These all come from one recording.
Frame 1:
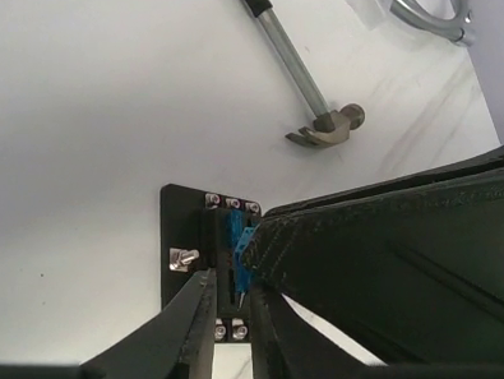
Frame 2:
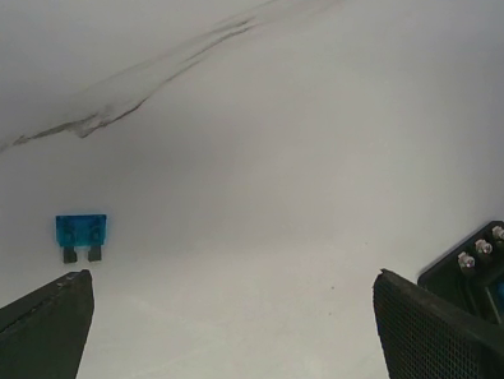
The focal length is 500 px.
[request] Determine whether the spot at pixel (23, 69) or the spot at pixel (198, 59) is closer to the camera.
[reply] the spot at pixel (23, 69)
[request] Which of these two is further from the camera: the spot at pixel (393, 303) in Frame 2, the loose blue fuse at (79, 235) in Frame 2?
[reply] the loose blue fuse at (79, 235) in Frame 2
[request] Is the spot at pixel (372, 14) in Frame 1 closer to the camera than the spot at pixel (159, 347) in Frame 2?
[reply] nope
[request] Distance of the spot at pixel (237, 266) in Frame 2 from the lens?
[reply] 0.219 m
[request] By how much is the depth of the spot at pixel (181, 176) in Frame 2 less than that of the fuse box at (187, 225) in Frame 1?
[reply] 0.060 m
